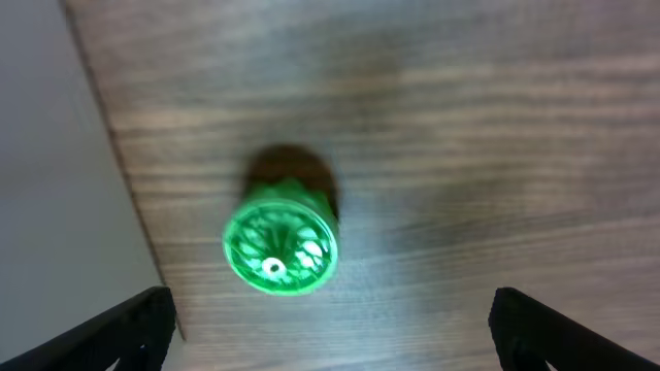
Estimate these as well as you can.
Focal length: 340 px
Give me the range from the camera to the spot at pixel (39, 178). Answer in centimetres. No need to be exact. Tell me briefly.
The spot at pixel (39, 178) is at a depth of 17 cm.

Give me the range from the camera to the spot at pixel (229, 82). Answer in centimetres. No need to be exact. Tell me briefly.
The spot at pixel (229, 82) is at a depth of 14 cm.

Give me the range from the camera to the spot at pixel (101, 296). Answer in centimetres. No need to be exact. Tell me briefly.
The spot at pixel (101, 296) is at a depth of 19 cm.

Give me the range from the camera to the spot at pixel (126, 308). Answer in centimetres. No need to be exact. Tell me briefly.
The spot at pixel (126, 308) is at a depth of 8 cm.

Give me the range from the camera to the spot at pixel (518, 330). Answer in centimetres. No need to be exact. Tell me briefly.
The spot at pixel (518, 330) is at a depth of 8 cm.

